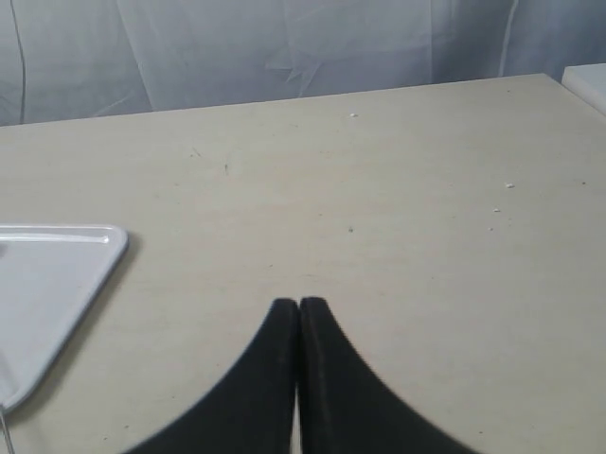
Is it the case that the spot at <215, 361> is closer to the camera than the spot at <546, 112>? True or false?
True
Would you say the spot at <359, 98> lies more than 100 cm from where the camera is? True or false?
False
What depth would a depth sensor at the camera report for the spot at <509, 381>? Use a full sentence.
The z-distance from the camera to the spot at <509, 381> is 27.9 cm.
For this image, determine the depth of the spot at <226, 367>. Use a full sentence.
In camera coordinates, the spot at <226, 367> has a depth of 30.4 cm.
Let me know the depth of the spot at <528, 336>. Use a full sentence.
As far as I can tell, the spot at <528, 336> is 30.4 cm from the camera.
